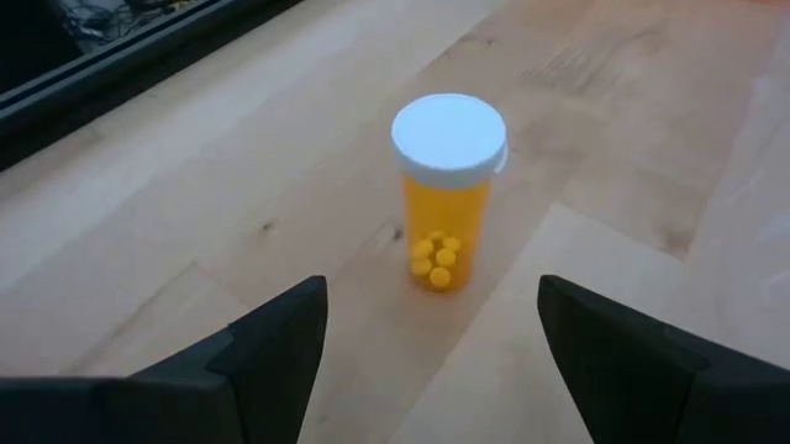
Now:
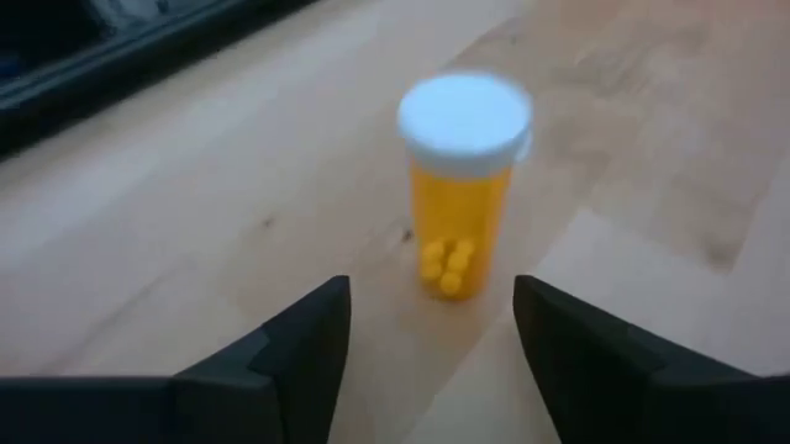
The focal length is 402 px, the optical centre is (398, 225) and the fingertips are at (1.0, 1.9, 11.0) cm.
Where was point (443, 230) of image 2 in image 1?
[432, 231]
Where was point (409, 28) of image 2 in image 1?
[393, 29]
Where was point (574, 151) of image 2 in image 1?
[548, 149]
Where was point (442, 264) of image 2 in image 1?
[431, 260]
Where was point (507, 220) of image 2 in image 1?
[489, 214]
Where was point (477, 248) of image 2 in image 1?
[463, 245]
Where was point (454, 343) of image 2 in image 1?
[445, 331]
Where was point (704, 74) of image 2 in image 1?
[664, 73]
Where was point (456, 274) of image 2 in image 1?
[445, 269]
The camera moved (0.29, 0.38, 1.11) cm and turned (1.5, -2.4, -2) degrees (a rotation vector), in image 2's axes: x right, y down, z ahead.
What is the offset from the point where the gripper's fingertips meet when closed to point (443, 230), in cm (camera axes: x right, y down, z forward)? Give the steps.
Match in image 1: (432, 231)
Lens distortion: small
With the camera's turn undone = (432, 231) rotated by (-1.5, 2.4, 2) degrees = (449, 243)
Shift in y = 243 − 230 = 13 px
Pixels from centre = 243 − 225 = 18 px
Depth = (focal length × move down − pixels from centre × move ahead) ÷ shift = (402 × 0.38 − 18 × 1.11) ÷ 13 = (152.76 − 19.98) ÷ 13 = 132.78 ÷ 13 = 10.2 cm
Right of the camera = (x − centre x) × depth ÷ focal length = (443 − 398) × 10.2 ÷ 402 = 1.1 cm
Down from the camera = (y − centre y) × depth ÷ focal length = (230 − 225) × 10.2 ÷ 402 = 0.1 cm
Offset = (right, down, depth) − fingertips = (1.1, 0.1, 10.2) − (1.0, 1.9, 11.0) = (0.1, -1.8, -0.8) cm
Between the fingers? no
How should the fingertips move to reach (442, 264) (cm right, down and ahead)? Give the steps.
Match in image 1: (431, 260)
Lens distortion: small
With the camera's turn undone = (431, 260) rotated by (-1.5, 2.4, 2) degrees = (447, 272)
Shift in y = 272 − 264 = 8 px, too small to triangulate
Depth by eye ≈ 11.0 cm
Right of the camera = (x − centre x) × depth ÷ focal length = (442 − 398) × 11.0 ÷ 402 = 1.2 cm
Down from the camera = (y − centre y) × depth ÷ focal length = (264 − 225) × 11.0 ÷ 402 = 1.1 cm
Offset = (right, down, depth) − fingertips = (1.2, 1.1, 11.0) − (1.0, 1.9, 11.0) = (0.2, -0.8, 0.0) cm
Between the fingers? yes
